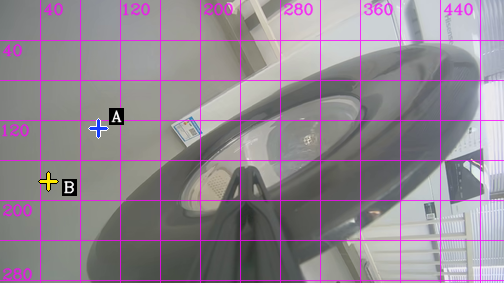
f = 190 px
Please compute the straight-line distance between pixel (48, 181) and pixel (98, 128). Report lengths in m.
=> 0.19 m
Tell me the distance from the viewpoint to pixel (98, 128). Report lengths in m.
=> 0.54 m
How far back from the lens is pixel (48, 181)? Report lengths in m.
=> 0.41 m
